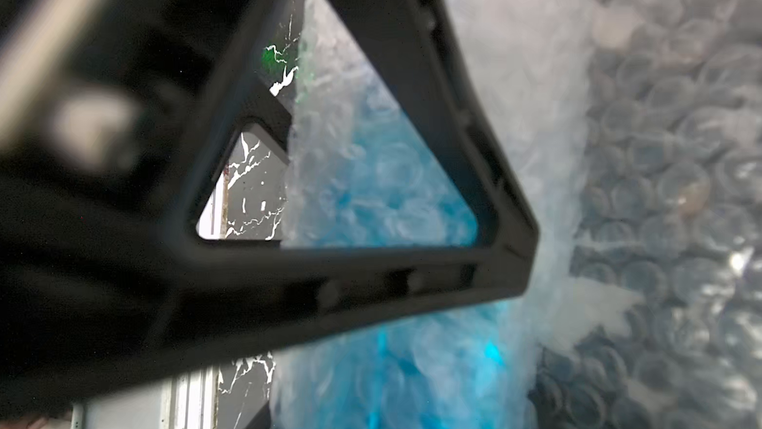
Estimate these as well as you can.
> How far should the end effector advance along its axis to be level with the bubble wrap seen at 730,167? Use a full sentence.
Moving straight along its axis, the tool tip reaches the level of the bubble wrap seen at 730,167 after 0.5 centimeters.
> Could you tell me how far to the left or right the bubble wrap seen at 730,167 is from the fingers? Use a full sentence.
In the left-right direction, the bubble wrap seen at 730,167 is displaced from the claw by 7.1 centimeters to the right.
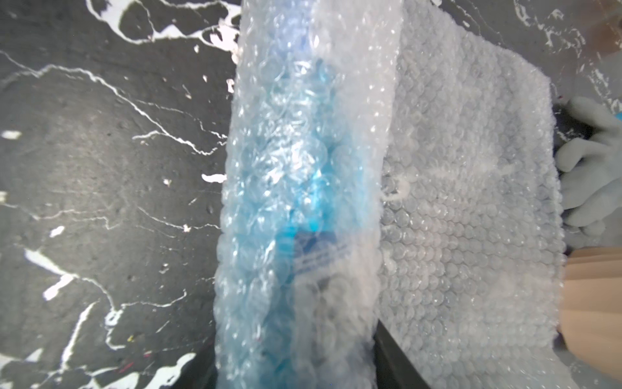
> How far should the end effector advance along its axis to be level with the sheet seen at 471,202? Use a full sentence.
Moving straight along its axis, the tool tip reaches the level of the sheet seen at 471,202 after 7.9 centimeters.
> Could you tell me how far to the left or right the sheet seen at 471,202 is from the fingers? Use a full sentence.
In the left-right direction, the sheet seen at 471,202 is displaced from the claw by 12.3 centimeters to the right.
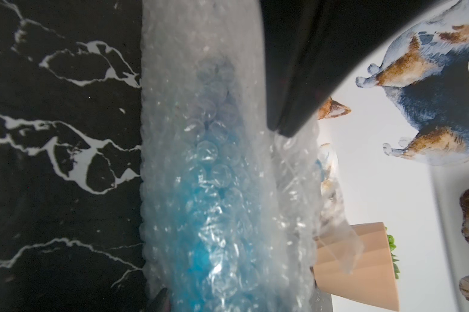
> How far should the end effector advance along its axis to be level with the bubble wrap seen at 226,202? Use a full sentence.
Moving straight along its axis, the tool tip reaches the level of the bubble wrap seen at 226,202 after 1.1 centimeters.
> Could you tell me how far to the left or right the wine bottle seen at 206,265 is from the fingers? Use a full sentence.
In the left-right direction, the wine bottle seen at 206,265 is displaced from the claw by 0.7 centimeters to the left.
